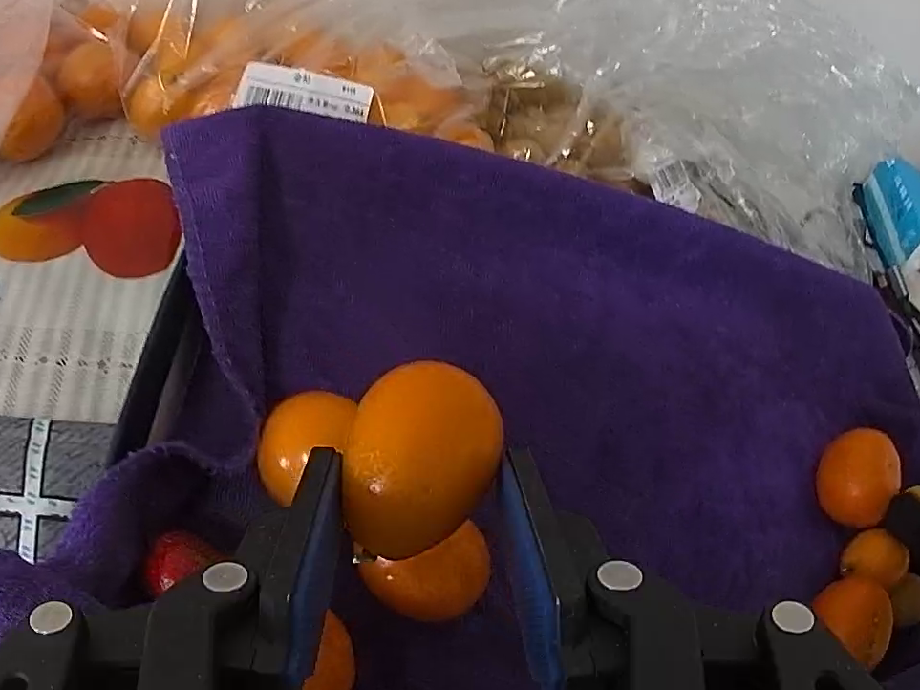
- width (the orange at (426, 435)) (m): 0.029
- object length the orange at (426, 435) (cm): 4.1
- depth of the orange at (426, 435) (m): 0.109
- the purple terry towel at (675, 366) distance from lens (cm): 22.4
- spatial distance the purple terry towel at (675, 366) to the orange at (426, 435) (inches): 6.1
